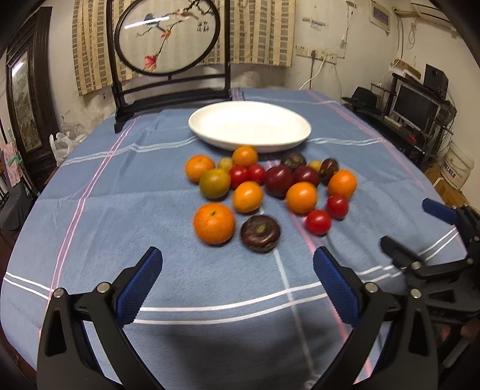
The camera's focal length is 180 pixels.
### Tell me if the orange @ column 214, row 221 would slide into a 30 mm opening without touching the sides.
no

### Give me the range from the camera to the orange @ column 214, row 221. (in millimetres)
176 mm

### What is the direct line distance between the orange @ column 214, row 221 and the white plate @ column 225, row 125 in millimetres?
289 mm

